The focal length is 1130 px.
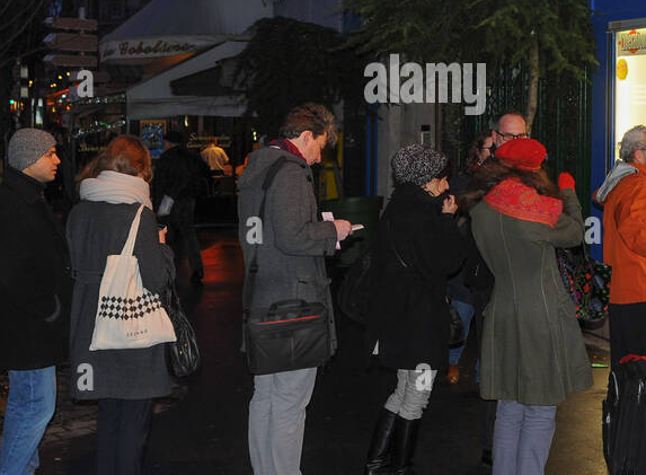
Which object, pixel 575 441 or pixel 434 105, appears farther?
pixel 434 105

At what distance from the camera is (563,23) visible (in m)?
11.4

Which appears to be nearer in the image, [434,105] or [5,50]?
[434,105]

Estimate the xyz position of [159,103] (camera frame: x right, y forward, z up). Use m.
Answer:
(-3.06, 21.52, 2.54)

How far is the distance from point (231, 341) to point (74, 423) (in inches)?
110

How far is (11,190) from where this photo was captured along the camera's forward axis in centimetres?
574

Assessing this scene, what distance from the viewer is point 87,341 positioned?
5.46 m

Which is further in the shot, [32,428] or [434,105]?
[434,105]

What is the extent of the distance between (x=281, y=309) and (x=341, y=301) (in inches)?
18.1

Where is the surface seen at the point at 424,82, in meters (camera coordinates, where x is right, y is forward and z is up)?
(1.13, 12.53, 1.72)

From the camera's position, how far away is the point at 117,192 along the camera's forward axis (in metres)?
5.51

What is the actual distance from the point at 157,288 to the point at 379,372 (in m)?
4.04

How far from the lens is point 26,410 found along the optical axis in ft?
19.5

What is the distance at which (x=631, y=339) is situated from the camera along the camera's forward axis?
669cm

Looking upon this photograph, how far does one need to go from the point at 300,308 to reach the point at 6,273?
56.9 inches

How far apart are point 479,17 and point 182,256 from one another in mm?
6852

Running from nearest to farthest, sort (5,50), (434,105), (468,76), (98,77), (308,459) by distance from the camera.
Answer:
(308,459) < (468,76) < (434,105) < (5,50) < (98,77)

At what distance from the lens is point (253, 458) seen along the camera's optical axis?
584cm

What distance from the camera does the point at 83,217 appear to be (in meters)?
5.55

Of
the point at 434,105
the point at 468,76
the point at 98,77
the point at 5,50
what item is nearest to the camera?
the point at 468,76

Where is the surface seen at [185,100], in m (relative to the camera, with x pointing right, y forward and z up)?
(-2.59, 21.63, 2.59)

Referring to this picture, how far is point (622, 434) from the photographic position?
5968 millimetres

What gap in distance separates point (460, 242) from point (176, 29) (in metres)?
20.4
